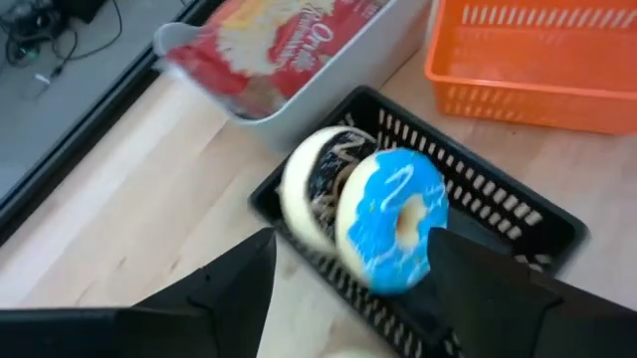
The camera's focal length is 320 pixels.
**Question:** If the red popcorn packet at (266, 41) were pushed sideways until it fit snugly against the doughnut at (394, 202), which way would it travel in the photo, left or right?
**Answer:** right

**Question:** After mirroring the image left-to-right, would the doughnut sit to the left or right of the red popcorn packet at (266, 41)?
**Answer:** left

**Question:** Suppose the image is mirrored top-to-bottom; is the red popcorn packet at (266, 41) then positioned lower in it than the doughnut?
**Answer:** yes

